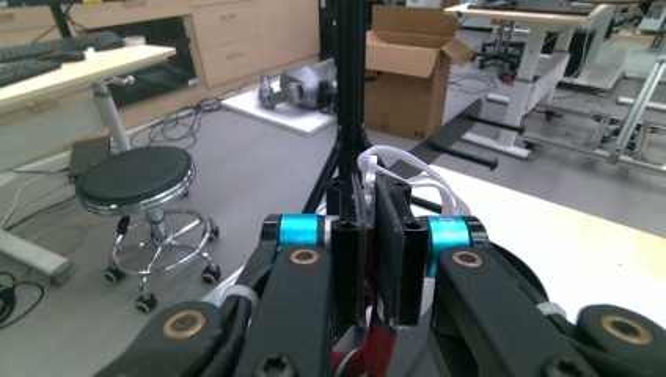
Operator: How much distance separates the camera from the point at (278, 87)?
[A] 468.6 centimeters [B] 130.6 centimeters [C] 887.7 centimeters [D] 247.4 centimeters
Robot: D
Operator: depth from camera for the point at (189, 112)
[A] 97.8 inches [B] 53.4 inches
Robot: A
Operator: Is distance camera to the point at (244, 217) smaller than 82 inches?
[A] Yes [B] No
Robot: A
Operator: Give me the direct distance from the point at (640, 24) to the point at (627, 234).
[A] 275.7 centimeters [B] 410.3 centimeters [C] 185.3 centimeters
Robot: B
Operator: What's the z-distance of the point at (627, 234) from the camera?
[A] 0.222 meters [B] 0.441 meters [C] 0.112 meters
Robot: B
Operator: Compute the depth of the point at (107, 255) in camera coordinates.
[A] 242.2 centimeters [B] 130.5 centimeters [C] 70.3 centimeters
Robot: B
